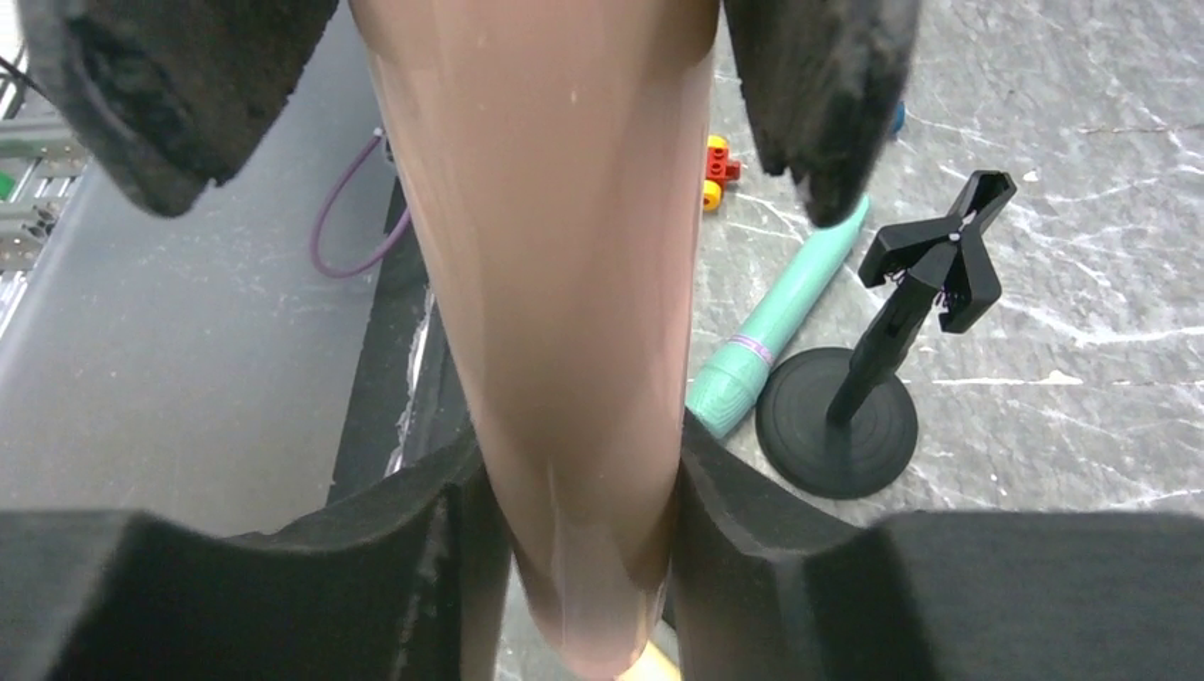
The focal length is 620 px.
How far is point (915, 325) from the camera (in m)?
0.278
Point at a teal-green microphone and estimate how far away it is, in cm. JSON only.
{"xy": [729, 382], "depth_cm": 42.3}
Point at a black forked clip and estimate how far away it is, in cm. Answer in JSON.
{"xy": [905, 254], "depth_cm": 25.2}
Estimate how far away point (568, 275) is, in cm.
6.3
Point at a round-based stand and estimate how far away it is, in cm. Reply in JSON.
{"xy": [846, 460], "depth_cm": 41.7}
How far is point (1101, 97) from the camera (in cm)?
52.5
